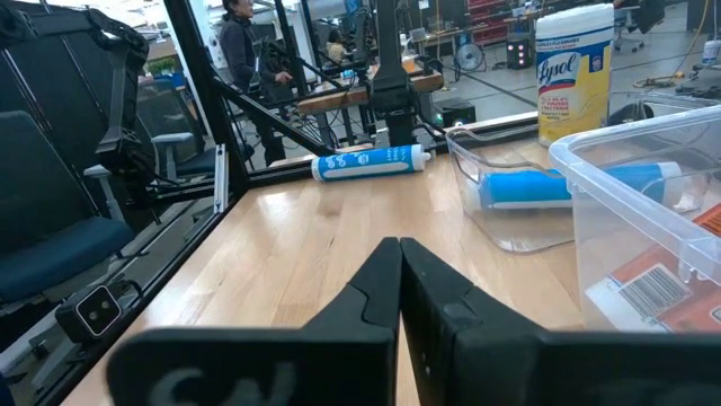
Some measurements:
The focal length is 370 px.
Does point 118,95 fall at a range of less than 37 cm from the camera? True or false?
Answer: False
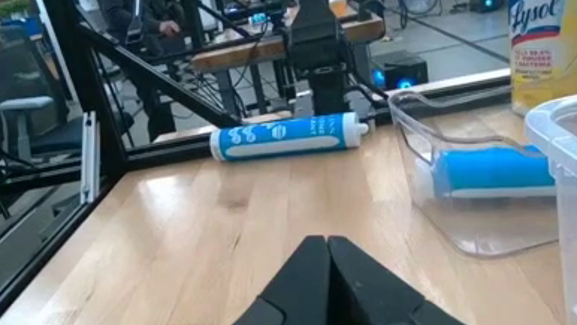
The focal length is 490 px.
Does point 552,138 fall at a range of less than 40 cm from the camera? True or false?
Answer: True
